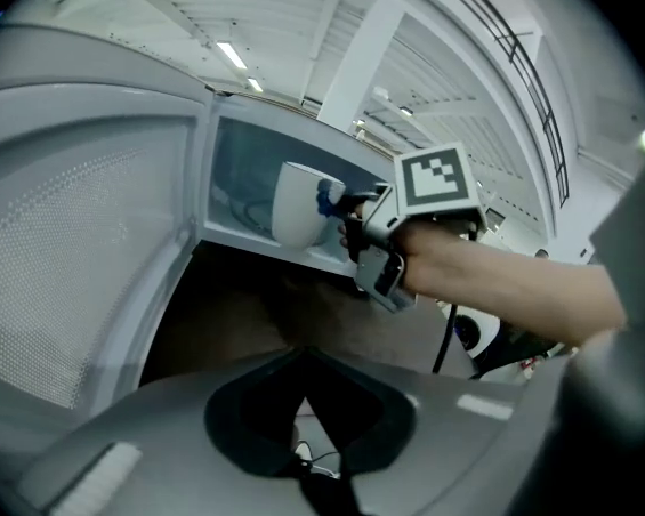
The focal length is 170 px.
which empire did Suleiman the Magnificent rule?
The Ottoman Empire
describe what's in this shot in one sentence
A person's arm with a gripper device and a black-and-white marker on the hand reaches toward a white cup by a light grey appliance-like enclosure, in a large white-ceilinged indoor space.
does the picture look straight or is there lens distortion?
There's strong fisheye distortion, with straight lines bending toward the edges.
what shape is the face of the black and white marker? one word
Square
Compare the cup near (305, 202) with the surface at (226, 209): which one is closer to the camera?
The cup near (305, 202).
